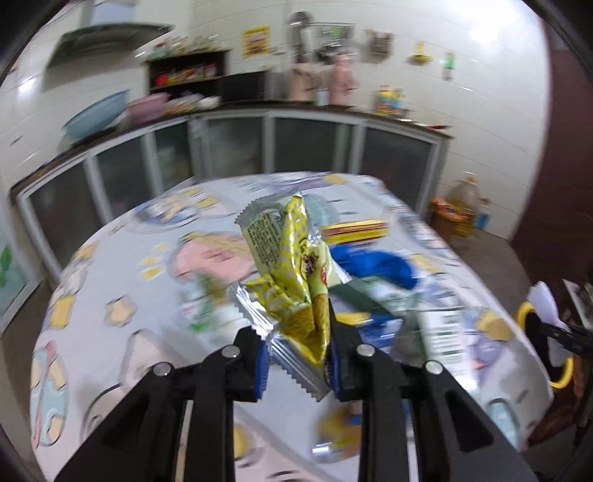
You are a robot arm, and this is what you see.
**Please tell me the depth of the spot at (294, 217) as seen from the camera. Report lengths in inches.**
It's about 4.2 inches away.

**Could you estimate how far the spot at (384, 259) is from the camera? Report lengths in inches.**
The depth is 12.9 inches.

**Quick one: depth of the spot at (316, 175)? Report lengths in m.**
0.689 metres, roughly.

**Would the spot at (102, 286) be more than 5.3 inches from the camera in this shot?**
Yes.

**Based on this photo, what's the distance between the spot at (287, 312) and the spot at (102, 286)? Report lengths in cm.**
roughly 38.3 centimetres

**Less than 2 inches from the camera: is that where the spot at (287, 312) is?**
No.

